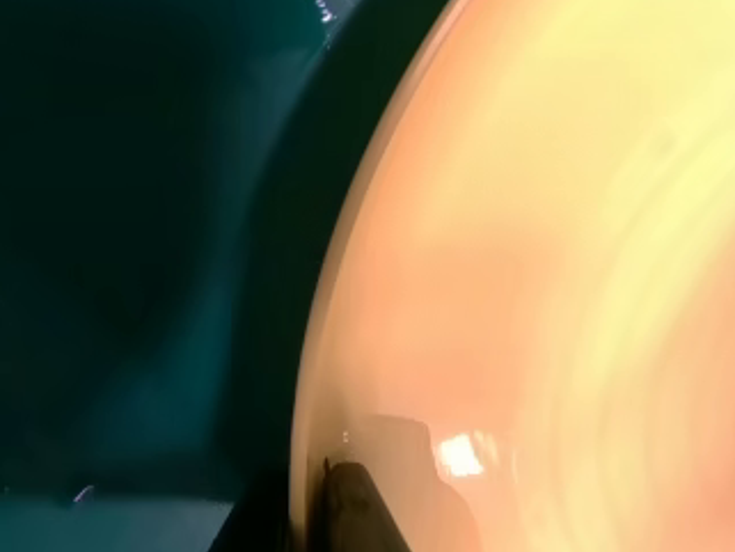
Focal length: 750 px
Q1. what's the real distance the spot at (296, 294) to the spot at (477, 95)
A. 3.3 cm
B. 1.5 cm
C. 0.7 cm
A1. A. 3.3 cm

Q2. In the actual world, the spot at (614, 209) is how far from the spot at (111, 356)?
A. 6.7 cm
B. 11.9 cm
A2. A. 6.7 cm

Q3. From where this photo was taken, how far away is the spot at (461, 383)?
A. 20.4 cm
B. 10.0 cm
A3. B. 10.0 cm

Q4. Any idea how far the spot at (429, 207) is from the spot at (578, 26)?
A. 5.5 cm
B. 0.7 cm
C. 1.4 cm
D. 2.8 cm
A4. D. 2.8 cm

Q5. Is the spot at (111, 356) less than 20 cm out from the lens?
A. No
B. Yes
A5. B. Yes

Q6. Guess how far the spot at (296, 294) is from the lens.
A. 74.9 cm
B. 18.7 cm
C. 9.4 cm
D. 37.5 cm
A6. C. 9.4 cm

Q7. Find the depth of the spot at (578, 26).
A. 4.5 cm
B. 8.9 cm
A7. B. 8.9 cm

